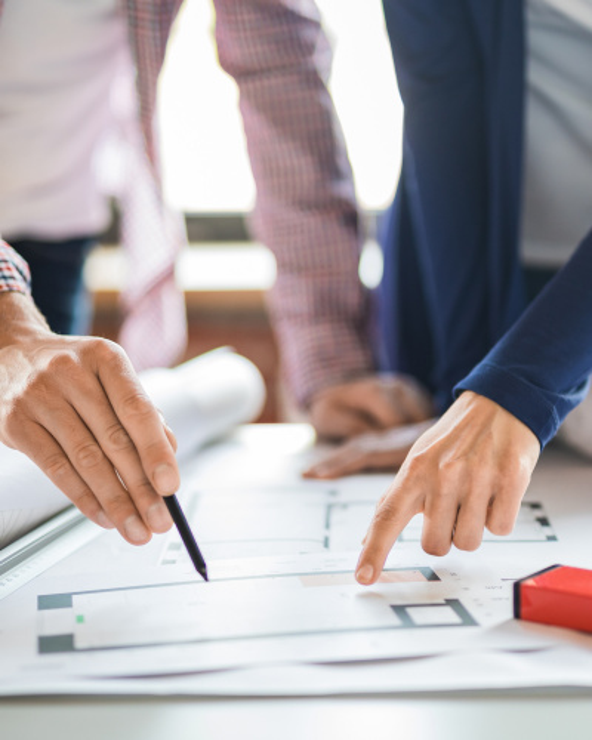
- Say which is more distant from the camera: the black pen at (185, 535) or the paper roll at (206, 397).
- The paper roll is farther.
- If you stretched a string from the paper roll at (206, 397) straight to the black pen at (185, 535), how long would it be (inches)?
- ~16.9 in
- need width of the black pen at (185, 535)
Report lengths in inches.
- Close to 0.3 in.
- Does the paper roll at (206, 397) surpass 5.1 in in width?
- No
